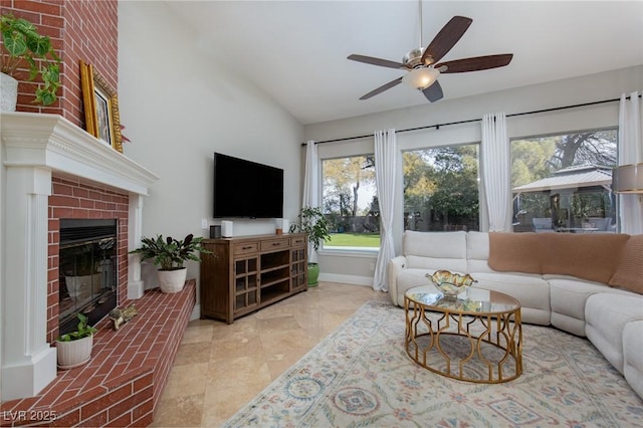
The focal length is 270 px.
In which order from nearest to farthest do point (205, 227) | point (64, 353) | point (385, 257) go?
point (64, 353) < point (205, 227) < point (385, 257)

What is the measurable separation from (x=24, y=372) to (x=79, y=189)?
0.96 metres

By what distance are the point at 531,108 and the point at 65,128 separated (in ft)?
15.4

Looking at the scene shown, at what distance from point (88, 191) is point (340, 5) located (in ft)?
8.00

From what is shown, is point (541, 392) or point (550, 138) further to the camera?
point (550, 138)

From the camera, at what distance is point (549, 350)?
2.21 meters

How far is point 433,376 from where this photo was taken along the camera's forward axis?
6.05ft

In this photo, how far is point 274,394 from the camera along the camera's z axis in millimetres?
1648

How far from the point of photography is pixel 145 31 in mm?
2496

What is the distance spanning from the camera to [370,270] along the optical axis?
4.47 m

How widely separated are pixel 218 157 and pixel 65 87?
1697mm

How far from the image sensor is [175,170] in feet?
9.09

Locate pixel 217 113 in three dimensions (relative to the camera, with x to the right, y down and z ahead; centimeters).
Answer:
(-126, -122, 327)

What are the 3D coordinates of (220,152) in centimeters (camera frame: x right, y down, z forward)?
(-124, -76, 332)

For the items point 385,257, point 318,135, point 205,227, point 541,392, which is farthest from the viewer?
point 318,135

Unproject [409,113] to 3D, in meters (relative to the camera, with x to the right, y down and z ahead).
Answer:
(1.40, -1.60, 4.30)

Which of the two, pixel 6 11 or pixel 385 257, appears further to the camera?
pixel 385 257

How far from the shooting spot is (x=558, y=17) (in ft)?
7.97

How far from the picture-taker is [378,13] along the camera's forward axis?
245cm

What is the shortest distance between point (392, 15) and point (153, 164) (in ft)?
8.56

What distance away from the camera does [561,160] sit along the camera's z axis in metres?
3.54

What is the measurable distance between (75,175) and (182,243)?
127cm

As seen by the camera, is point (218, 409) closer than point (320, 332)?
Yes
